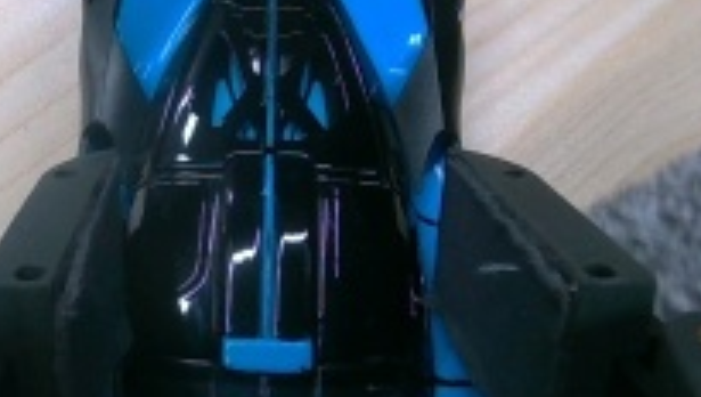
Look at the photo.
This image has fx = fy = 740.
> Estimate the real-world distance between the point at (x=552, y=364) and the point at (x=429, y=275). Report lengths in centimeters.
About 2.6 centimeters.
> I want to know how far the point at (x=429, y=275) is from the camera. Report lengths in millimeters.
Around 99 millimeters.
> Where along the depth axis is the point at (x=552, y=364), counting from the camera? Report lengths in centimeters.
Around 7.5 centimeters.
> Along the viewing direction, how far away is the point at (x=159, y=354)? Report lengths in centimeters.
It's roughly 8.6 centimeters from the lens.
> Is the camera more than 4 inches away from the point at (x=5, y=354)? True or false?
false
